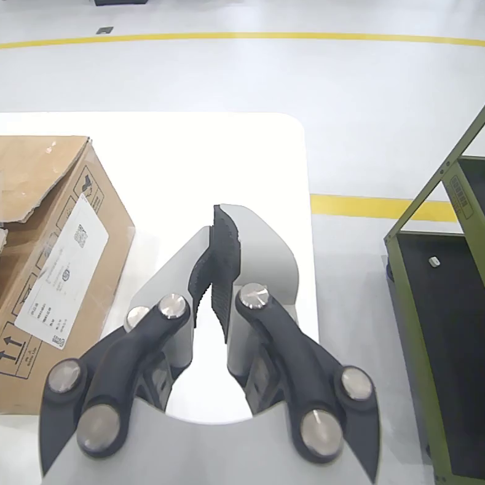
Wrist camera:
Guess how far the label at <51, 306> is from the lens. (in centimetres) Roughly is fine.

26

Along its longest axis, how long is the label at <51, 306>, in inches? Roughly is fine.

5

